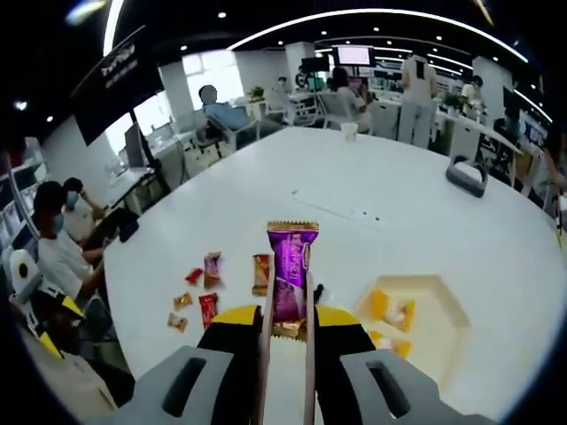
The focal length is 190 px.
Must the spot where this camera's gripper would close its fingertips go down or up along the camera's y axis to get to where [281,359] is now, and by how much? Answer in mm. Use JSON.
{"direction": "down", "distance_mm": 144}

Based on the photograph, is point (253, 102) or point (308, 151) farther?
point (253, 102)

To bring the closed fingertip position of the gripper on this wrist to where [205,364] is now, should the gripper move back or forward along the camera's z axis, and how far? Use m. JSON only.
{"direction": "back", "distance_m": 0.082}

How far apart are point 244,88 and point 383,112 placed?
4.166 metres

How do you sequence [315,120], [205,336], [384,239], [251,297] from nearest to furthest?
[205,336] → [251,297] → [384,239] → [315,120]

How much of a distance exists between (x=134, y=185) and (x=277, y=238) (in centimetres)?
83.0

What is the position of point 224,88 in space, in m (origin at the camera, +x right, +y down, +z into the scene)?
(-1.673, -3.516, 3.971)

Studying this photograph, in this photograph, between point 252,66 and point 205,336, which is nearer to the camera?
point 205,336

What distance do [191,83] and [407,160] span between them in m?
5.046

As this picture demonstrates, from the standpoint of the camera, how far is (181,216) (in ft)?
1.711

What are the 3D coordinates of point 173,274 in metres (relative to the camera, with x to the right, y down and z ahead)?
(-0.256, 0.124, 0.355)

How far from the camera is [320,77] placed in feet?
9.406

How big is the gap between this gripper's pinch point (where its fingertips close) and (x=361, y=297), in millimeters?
190

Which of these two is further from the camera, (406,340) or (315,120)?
(315,120)

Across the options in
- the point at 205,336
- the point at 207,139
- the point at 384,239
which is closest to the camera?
the point at 205,336

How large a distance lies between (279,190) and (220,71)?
5.302 m

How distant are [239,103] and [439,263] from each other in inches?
173.11

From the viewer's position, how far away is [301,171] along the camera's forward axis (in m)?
0.599

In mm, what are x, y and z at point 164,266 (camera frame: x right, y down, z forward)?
(-297, 114, 376)

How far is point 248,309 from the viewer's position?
9.1 cm

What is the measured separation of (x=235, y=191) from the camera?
22.43 inches

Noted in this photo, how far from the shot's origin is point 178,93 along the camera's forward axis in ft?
10.532

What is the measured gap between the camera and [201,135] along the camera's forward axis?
92.23 inches

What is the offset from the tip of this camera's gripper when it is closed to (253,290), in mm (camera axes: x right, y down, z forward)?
(-67, 66, 171)

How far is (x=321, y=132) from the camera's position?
915mm

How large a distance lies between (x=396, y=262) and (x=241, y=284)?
0.288 meters

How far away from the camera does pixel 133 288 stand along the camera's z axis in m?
0.331
